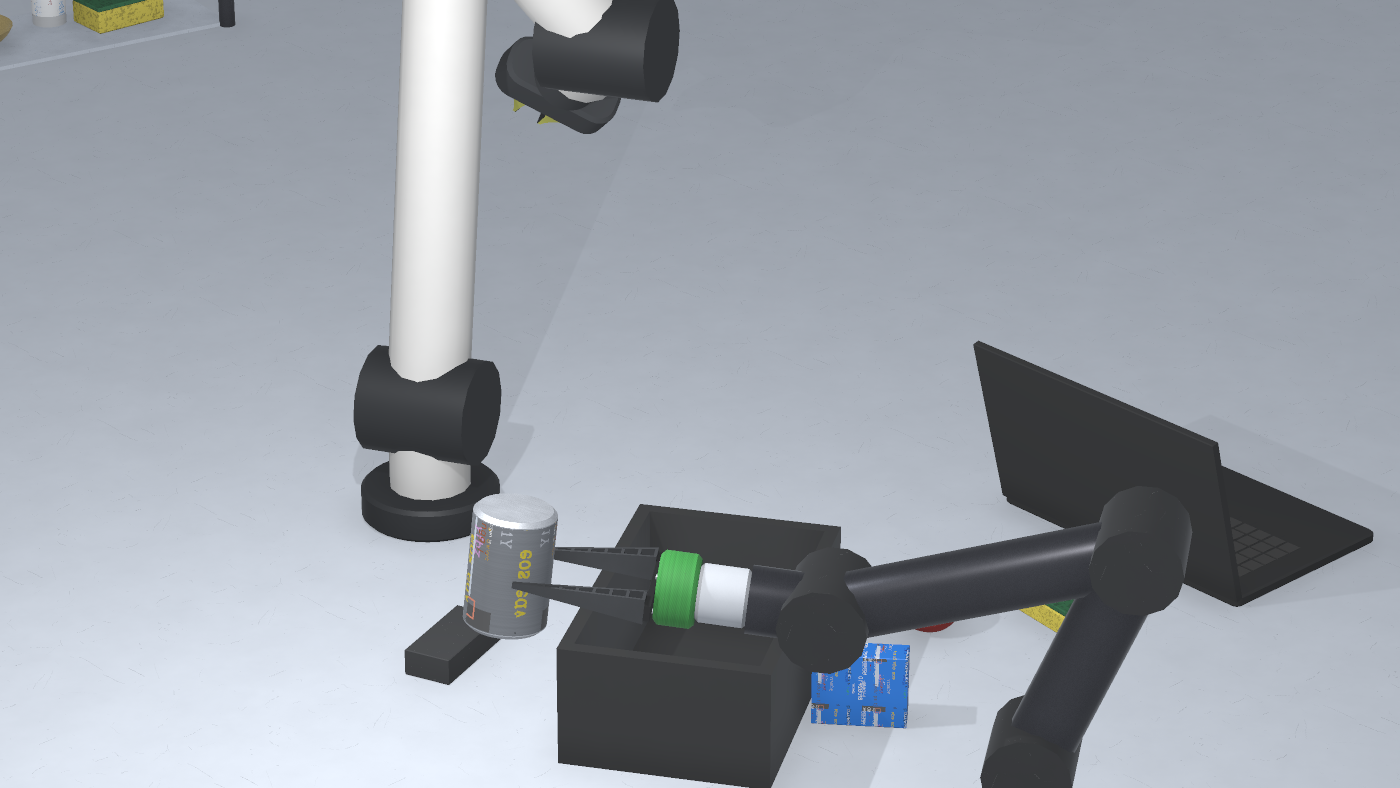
Q: is the camera less than 7.5 meters away from the box seen at (865, 690)
A. No B. Yes
A: B
Q: Guess how far the laptop seen at (1125, 446) is from the lens.
A. 7.07 meters B. 3.90 meters
A: B
Q: From this vantage point, how far off is the can seen at (505, 559)?
A. 1.81 meters B. 3.40 meters C. 0.96 meters
A: B
Q: The point at (368, 417) from the laptop seen at (1125, 446), distance?
A. 0.54 meters B. 0.76 meters C. 1.07 meters
A: B
Q: Determine whether the point at (465, 523) or the point at (1033, 721) is closer to the camera.
A. the point at (465, 523) B. the point at (1033, 721)
A: B
Q: Based on this photo, what's the distance between the can seen at (505, 559) and the box seen at (865, 690)?
A. 0.45 meters B. 0.73 meters C. 1.20 meters
A: A
Q: Depth reading at the point at (576, 45)?
A. 2.09 meters B. 3.94 meters
A: B
Q: Guess how far the point at (1326, 649) is from the lens.
A. 16.69 meters B. 8.00 meters C. 3.83 meters
A: C
